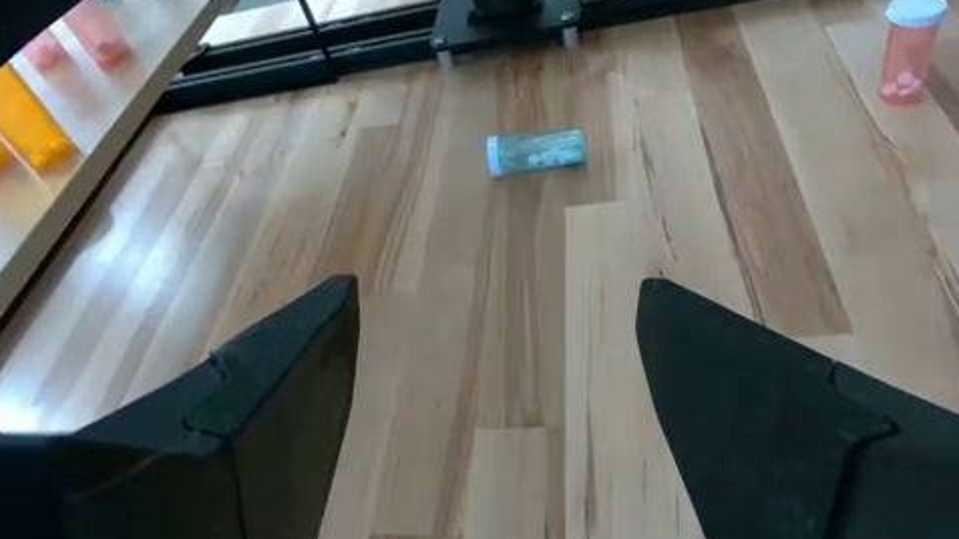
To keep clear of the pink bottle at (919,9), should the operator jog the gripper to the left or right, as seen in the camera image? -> left
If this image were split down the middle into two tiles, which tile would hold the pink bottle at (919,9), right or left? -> right
